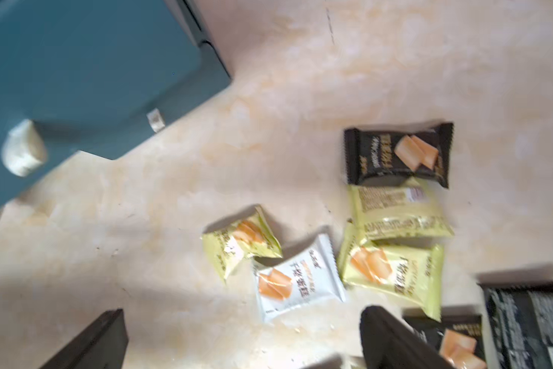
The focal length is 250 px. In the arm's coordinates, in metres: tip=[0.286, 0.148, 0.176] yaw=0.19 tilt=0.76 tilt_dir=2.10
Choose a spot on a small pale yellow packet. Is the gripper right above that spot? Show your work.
Small pale yellow packet: pixel (394, 212)
Spot straight below the gripper: (290, 284)
Gap right in the picture: about 0.088 m
Gap up in the picture: about 0.057 m
Picture right, in the arm's axes = (cos(yaw), sin(yaw)) = (cos(0.19), sin(0.19)) = (0.982, 0.189)
Picture up, in the arm's axes = (-sin(yaw), cos(yaw)) = (-0.189, 0.982)
Move = gap right * picture right + gap up * picture up = 0.088 * (0.982, 0.189) + 0.057 * (-0.189, 0.982) = (0.076, 0.073) m
New position = tip + move = (0.286, 0.148) + (0.076, 0.073) = (0.362, 0.221) m
Length of the move = sqrt(0.076^2 + 0.073^2) = 0.105 m
Lined up (within 0.02 m)? 0.105 >= 0.02, so no
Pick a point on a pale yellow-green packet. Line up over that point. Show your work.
Pale yellow-green packet: pixel (400, 270)
Spot straight below the gripper: (290, 284)
Gap right in the picture: about 0.091 m
Gap up in the picture: about 0.013 m
Picture right, in the arm's axes = (cos(yaw), sin(yaw)) = (cos(0.19), sin(0.19)) = (0.982, 0.189)
Picture up, in the arm's axes = (-sin(yaw), cos(yaw)) = (-0.189, 0.982)
Move = gap right * picture right + gap up * picture up = 0.091 * (0.982, 0.189) + 0.013 * (-0.189, 0.982) = (0.087, 0.030) m
New position = tip + move = (0.286, 0.148) + (0.087, 0.030) = (0.373, 0.178) m
Length of the move = sqrt(0.087^2 + 0.030^2) = 0.092 m
Lined up before the move (within 0.02 m)? 0.092 >= 0.02, so no
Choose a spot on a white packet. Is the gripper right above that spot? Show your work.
White packet: pixel (301, 281)
Spot straight below the gripper: (290, 284)
Gap right in the picture: about 0.010 m
Gap up in the picture: about 0.003 m
Picture right, in the arm's axes = (cos(yaw), sin(yaw)) = (cos(0.19), sin(0.19)) = (0.982, 0.189)
Picture up, in the arm's axes = (-sin(yaw), cos(yaw)) = (-0.189, 0.982)
Move = gap right * picture right + gap up * picture up = 0.010 * (0.982, 0.189) + 0.003 * (-0.189, 0.982) = (0.009, 0.005) m
New position = tip + move = (0.286, 0.148) + (0.009, 0.005) = (0.295, 0.153) m
Length of the move = sqrt(0.009^2 + 0.005^2) = 0.010 m
Lined up (within 0.02 m)? 0.010 < 0.02, so yes
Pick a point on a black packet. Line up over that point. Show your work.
Black packet: pixel (379, 152)
Spot straight below the gripper: (290, 284)
Gap right in the picture: about 0.085 m
Gap up in the picture: about 0.110 m
Picture right, in the arm's axes = (cos(yaw), sin(yaw)) = (cos(0.19), sin(0.19)) = (0.982, 0.189)
Picture up, in the arm's axes = (-sin(yaw), cos(yaw)) = (-0.189, 0.982)
Move = gap right * picture right + gap up * picture up = 0.085 * (0.982, 0.189) + 0.110 * (-0.189, 0.982) = (0.063, 0.124) m
New position = tip + move = (0.286, 0.148) + (0.063, 0.124) = (0.349, 0.272) m
Length of the move = sqrt(0.063^2 + 0.124^2) = 0.139 m
Lined up before the move (within 0.02 m)? 0.139 >= 0.02, so no
